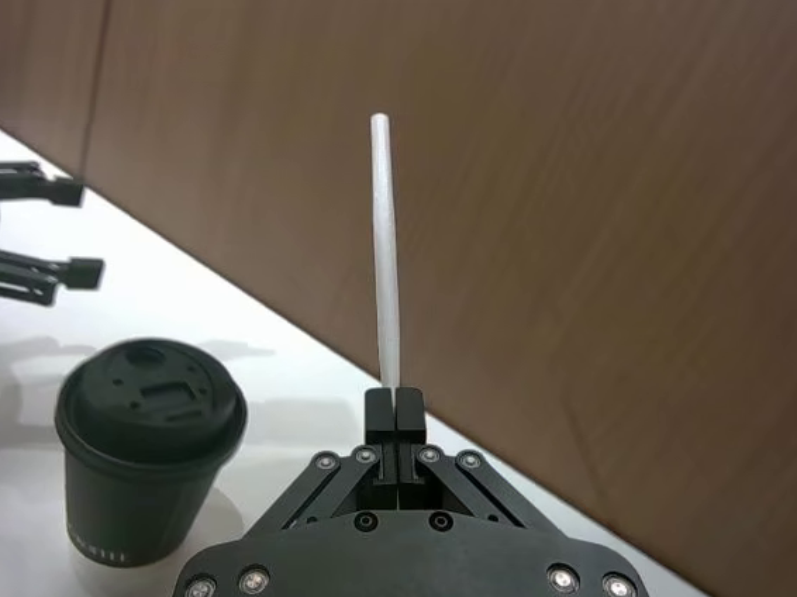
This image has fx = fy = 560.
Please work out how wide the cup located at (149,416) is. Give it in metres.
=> 0.074 metres.
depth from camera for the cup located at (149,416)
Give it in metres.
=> 0.237 metres.
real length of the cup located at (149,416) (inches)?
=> 4.5 inches.
